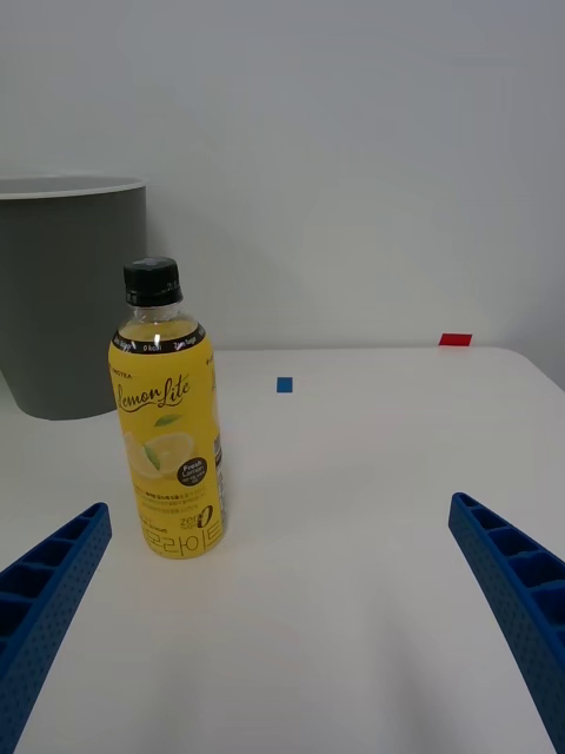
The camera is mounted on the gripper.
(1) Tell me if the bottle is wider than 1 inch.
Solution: yes
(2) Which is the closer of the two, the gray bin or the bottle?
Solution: bottle
